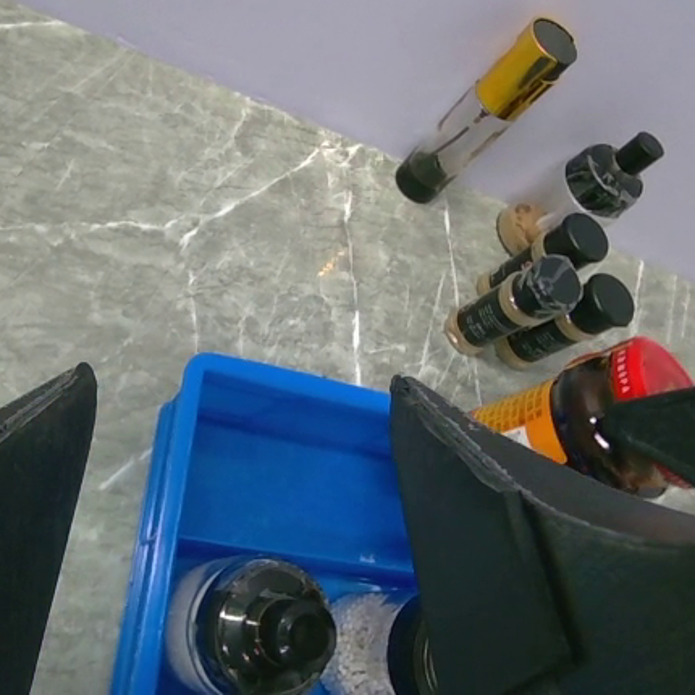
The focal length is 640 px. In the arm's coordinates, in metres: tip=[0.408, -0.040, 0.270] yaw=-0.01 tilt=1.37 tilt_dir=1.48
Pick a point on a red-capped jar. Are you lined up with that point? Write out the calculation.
Red-capped jar: at (553, 416)
Where the gripper would land, going straight down: (90, 530)
Offset right in the image ~ 0.166 m
Offset up in the image ~ 0.033 m
Image right, in the arm's axes = (cos(yaw), sin(yaw)) = (cos(-0.01), sin(-0.01)) = (1.000, -0.010)
Image up, in the arm's axes = (-sin(yaw), cos(yaw)) = (0.010, 1.000)
Move = offset right * image right + offset up * image up = 0.166 * (1.000, -0.010) + 0.033 * (0.010, 1.000) = (0.166, 0.031) m
Target = tip + move = (0.408, -0.040) + (0.166, 0.031) = (0.574, -0.009) m
Distance to move = sqrt(0.166**2 + 0.031**2) = 0.169 m
Lined up (within 0.02 m)? 0.169 >= 0.02, so no
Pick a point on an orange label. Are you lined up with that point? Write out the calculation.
Orange label: at (521, 416)
Where the gripper would land, going straight down: (90, 530)
Offset right in the image ~ 0.167 m
Offset up in the image ~ 0.039 m
Image right, in the arm's axes = (cos(yaw), sin(yaw)) = (cos(-0.01), sin(-0.01)) = (1.000, -0.010)
Image up, in the arm's axes = (-sin(yaw), cos(yaw)) = (0.010, 1.000)
Move = offset right * image right + offset up * image up = 0.167 * (1.000, -0.010) + 0.039 * (0.010, 1.000) = (0.167, 0.037) m
Target = tip + move = (0.408, -0.040) + (0.167, 0.037) = (0.575, -0.003) m
Distance to move = sqrt(0.167**2 + 0.037**2) = 0.171 m
Lined up (within 0.02 m)? 0.171 >= 0.02, so no
